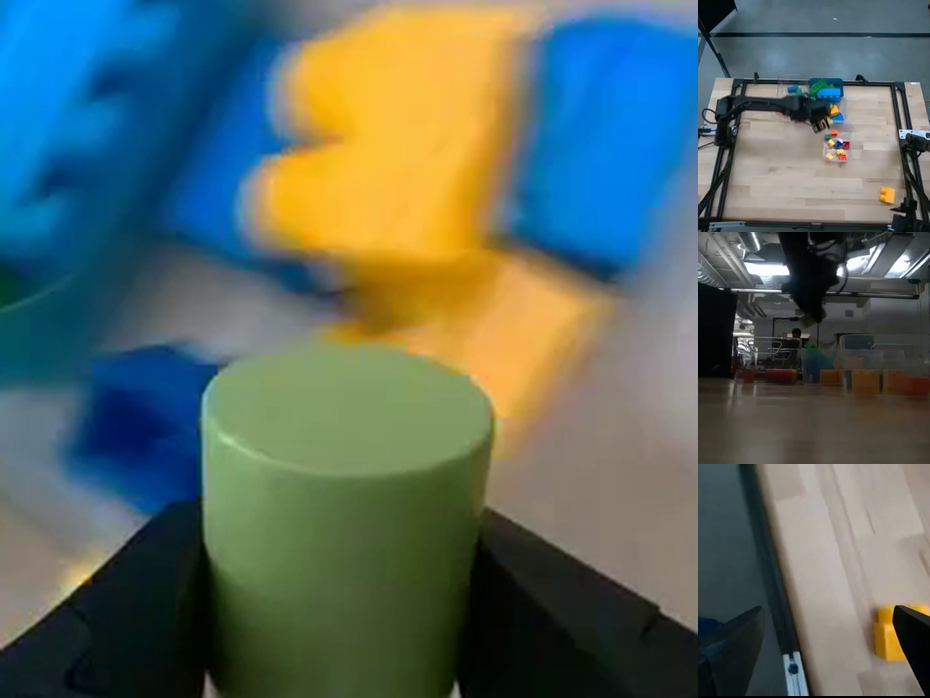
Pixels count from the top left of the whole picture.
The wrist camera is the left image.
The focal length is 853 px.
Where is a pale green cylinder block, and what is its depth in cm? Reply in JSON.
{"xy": [337, 567], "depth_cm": 7.9}
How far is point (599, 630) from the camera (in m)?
0.069
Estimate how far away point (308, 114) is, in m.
0.216
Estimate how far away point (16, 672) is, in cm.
6.2
